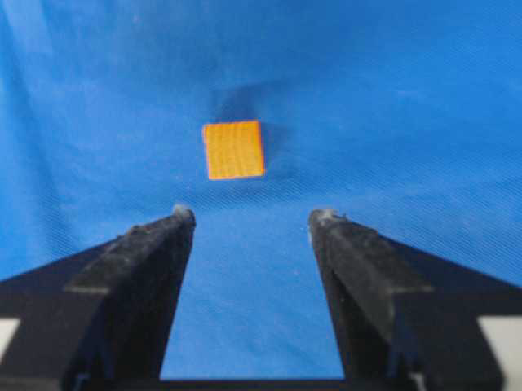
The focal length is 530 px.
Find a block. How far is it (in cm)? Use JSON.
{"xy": [232, 142], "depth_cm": 23.8}
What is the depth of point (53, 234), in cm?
27.4
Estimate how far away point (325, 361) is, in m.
0.278
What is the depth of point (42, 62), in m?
0.263
